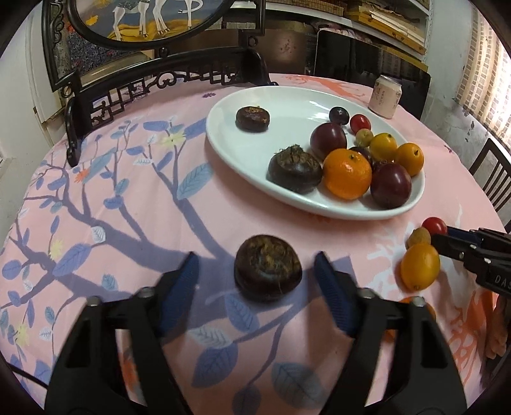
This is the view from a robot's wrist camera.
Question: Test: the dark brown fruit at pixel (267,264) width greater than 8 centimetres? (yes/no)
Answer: no

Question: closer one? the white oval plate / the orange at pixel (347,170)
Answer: the orange

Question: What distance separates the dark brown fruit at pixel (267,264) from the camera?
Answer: 10.1 centimetres

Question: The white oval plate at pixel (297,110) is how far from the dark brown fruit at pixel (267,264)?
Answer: 24.4 centimetres

